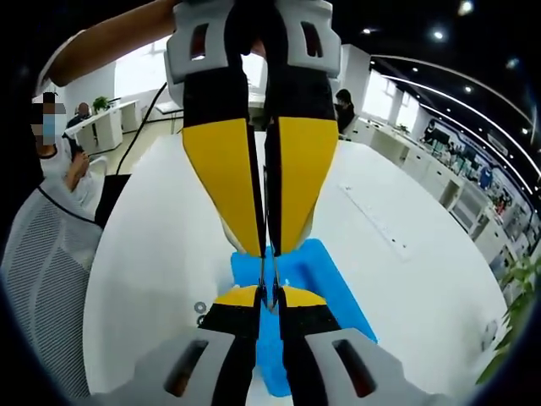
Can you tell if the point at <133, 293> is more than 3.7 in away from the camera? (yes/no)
yes
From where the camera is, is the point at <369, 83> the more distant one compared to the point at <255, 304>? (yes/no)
yes
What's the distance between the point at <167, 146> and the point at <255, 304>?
I'd say 25.6 in.
